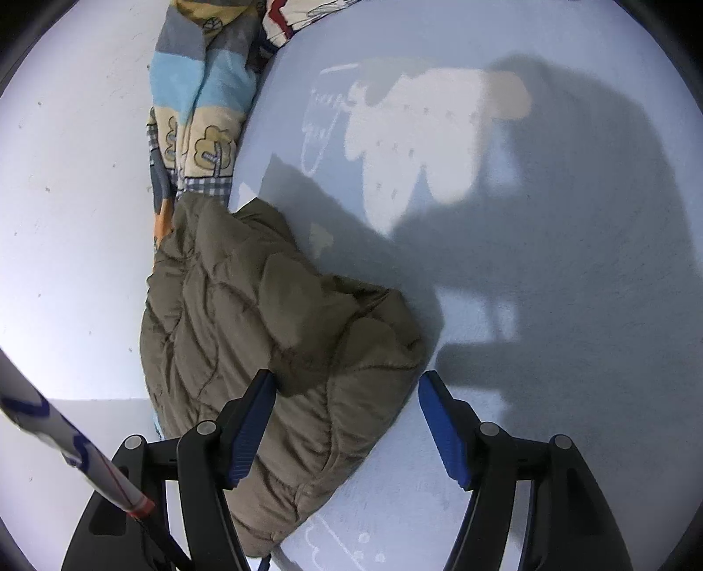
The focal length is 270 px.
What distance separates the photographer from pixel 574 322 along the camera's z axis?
77 mm

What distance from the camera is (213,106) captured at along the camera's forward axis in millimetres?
346

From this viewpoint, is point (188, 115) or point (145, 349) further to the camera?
point (188, 115)

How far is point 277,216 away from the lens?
24.4 centimetres

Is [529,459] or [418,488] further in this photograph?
[418,488]

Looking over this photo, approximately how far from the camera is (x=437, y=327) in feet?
0.419

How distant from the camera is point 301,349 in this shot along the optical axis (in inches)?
4.67

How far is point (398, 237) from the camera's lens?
0.149 meters

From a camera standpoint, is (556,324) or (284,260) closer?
(556,324)

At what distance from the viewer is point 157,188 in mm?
494

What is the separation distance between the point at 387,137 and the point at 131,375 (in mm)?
1478

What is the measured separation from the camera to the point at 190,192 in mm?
232

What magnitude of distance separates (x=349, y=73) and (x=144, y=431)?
1.528 m

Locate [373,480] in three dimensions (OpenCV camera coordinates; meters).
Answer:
(0.015, 0.133, 0.151)

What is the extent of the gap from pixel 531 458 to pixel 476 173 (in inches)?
4.70

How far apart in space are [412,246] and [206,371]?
157mm

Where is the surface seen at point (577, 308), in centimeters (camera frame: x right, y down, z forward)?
(8.6, 0.7, 7.7)

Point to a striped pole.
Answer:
(65, 444)
